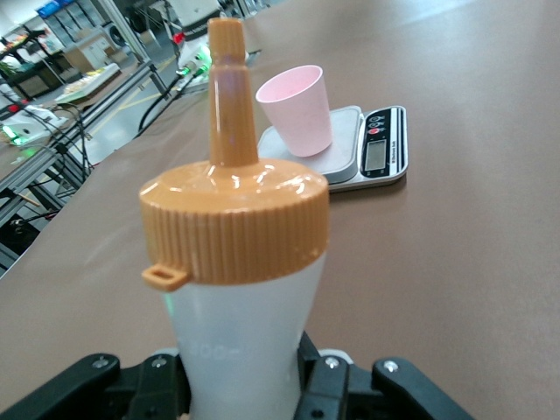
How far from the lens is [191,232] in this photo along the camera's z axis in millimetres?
71

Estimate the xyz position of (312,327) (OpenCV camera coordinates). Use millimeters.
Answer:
(26, 98, 285)

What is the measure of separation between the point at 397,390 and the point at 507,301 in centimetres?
19.1

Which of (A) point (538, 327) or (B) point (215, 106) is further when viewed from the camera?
(A) point (538, 327)

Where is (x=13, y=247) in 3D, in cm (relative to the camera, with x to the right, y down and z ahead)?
(-97.9, 13.0, 122.2)

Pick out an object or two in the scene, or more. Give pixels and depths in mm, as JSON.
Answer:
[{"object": "bottle", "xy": [234, 262], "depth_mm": 72}]

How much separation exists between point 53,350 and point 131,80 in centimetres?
160.8

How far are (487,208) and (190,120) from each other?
0.649 meters

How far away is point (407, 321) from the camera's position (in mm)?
258

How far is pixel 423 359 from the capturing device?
234 mm

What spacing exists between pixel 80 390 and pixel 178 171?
6.6cm

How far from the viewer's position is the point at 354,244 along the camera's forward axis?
0.332m

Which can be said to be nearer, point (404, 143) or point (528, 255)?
point (528, 255)

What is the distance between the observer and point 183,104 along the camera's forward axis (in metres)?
0.885

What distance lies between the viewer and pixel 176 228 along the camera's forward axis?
72mm

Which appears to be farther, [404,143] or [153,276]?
[404,143]

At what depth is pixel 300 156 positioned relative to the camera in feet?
1.333

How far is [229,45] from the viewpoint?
0.255 ft
